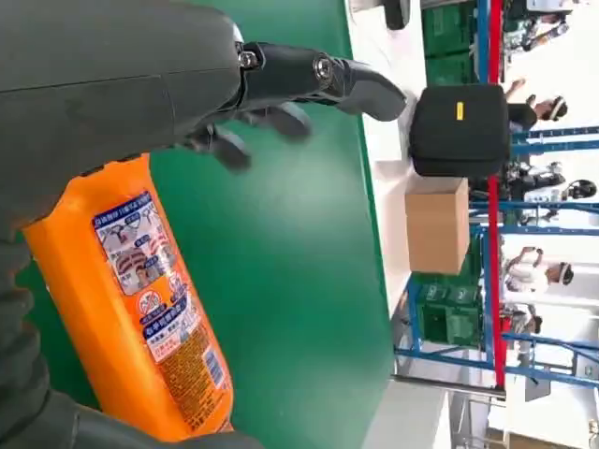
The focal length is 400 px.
1. Next, the distance between pixel column 92, row 219 and pixel column 89, row 399. Use centimeters. Roughly is fine.
My estimate is 13 cm.
2. Give me the range from the camera to pixel column 134, row 236. Use centimeters. Roughly is fine.
That's 24 cm.
3. Report the depth difference of pixel column 89, row 399 with respect to pixel column 84, row 283. Use centimeters. Roughly is fine.
It's 4 cm deeper.
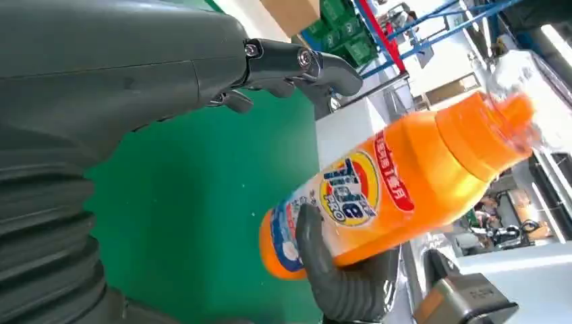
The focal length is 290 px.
4. Next, the distance between pixel column 279, row 284 and pixel column 258, row 111. Use centimeters. Roughly is fine.
My estimate is 36 cm.
5. Give me the range from the camera to pixel column 258, row 111. Use centimeters. Roughly is fine.
That's 64 cm.
